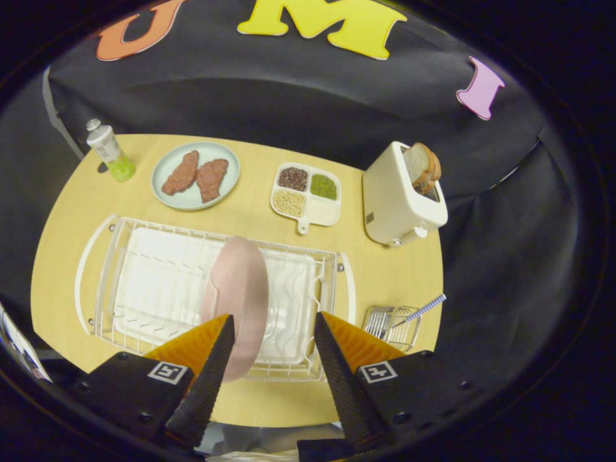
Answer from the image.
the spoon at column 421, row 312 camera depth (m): 0.339
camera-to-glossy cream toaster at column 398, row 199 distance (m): 0.369
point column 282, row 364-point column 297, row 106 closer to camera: point column 282, row 364
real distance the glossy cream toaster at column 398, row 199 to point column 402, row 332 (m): 0.364
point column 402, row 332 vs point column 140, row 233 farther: point column 402, row 332
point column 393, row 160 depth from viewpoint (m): 0.399
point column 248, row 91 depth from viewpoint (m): 0.381
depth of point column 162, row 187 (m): 0.351
